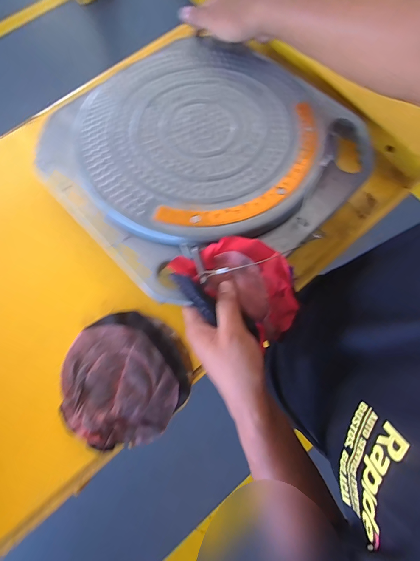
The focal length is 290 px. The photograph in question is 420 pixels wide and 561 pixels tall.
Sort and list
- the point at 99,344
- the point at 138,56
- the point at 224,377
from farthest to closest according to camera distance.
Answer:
1. the point at 138,56
2. the point at 99,344
3. the point at 224,377

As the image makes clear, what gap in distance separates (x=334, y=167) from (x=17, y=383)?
67.3 centimetres

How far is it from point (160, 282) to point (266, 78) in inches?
13.51

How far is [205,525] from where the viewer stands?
4.248 ft

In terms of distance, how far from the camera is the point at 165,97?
0.41m

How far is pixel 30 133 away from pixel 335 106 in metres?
0.48

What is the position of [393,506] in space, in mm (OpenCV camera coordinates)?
(126, 155, 198)

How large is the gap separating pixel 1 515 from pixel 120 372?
11.92 inches

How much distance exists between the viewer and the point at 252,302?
314 millimetres

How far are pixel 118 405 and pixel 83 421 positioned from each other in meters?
0.04

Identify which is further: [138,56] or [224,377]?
[138,56]

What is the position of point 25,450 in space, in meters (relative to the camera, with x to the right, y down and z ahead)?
(-0.327, 0.300, 0.511)

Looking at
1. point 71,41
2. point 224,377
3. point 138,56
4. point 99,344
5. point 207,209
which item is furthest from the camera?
point 71,41

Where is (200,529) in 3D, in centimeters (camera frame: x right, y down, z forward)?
(-4.1, 110.6, 128.8)

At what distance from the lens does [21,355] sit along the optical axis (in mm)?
595

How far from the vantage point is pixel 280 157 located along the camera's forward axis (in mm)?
373

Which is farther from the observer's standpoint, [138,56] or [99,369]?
[138,56]

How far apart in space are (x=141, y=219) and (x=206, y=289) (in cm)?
11.7

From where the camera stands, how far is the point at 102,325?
15.31 inches

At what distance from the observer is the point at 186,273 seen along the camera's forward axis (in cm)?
31.8

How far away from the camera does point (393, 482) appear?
0.667 feet

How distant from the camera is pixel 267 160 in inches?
14.61

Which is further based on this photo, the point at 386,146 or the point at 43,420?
the point at 43,420
